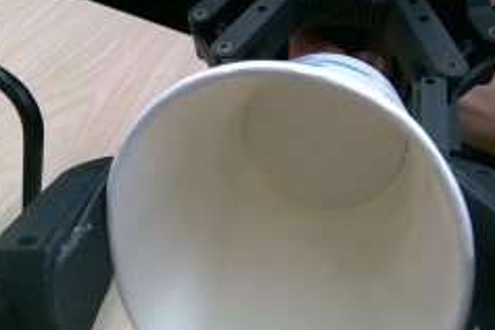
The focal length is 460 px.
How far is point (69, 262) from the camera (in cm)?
6.8
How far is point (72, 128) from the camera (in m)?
0.340
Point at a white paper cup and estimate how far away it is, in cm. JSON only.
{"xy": [289, 220], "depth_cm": 12.0}
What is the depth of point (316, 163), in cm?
12.2
